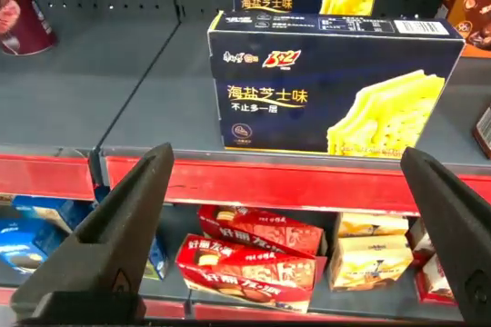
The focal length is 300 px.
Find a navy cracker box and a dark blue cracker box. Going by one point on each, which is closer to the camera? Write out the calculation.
Navy cracker box: pixel (331, 81), depth ≈ 19.8 cm
Dark blue cracker box: pixel (22, 240), depth ≈ 49.3 cm
Depths: 19.8 < 49.3
Answer: navy cracker box
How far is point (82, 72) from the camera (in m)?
0.34
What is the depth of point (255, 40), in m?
0.18
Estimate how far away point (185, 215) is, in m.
0.66
